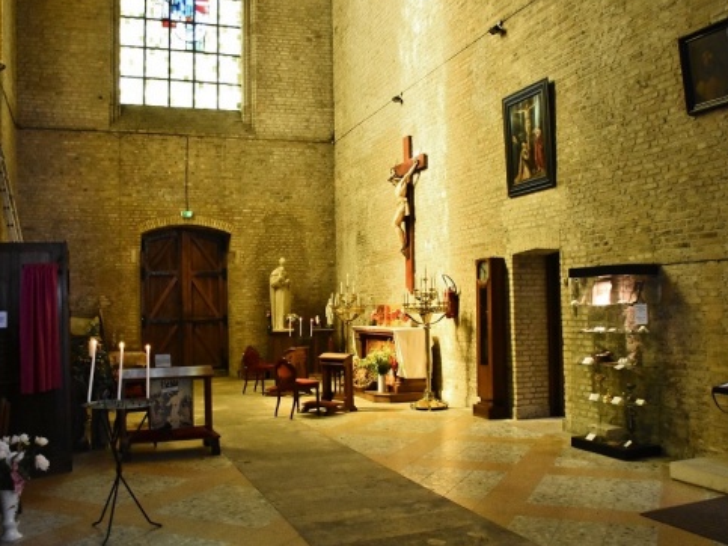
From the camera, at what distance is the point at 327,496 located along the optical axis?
5795 mm

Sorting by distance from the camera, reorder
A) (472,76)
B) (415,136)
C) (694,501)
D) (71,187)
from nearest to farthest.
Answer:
(694,501) → (472,76) → (415,136) → (71,187)

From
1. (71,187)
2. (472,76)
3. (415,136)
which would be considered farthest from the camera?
(71,187)

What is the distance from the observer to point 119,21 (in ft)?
50.9

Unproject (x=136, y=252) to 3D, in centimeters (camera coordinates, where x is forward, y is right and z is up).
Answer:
(1500, -469, 42)

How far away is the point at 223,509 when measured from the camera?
216 inches

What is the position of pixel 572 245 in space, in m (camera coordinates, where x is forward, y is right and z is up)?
(8.33, 2.36, 0.32)

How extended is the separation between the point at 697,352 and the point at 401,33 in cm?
827

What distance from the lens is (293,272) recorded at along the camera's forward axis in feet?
53.0

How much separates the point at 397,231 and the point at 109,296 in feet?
20.5

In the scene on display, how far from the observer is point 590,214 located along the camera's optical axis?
805cm

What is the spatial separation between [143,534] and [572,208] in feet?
18.8

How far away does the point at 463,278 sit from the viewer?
34.5ft

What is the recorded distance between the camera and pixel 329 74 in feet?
54.8

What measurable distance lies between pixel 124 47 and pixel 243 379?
7.54 metres

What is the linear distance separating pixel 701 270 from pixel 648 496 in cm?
219

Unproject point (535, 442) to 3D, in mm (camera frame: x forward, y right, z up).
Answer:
(7765, 1824, -1801)

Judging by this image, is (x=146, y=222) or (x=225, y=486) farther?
(x=146, y=222)

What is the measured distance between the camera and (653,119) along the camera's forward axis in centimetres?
715

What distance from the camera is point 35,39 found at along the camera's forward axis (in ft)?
48.3

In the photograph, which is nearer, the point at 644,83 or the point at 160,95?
the point at 644,83

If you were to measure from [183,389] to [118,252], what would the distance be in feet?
25.7

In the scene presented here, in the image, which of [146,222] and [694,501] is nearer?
[694,501]
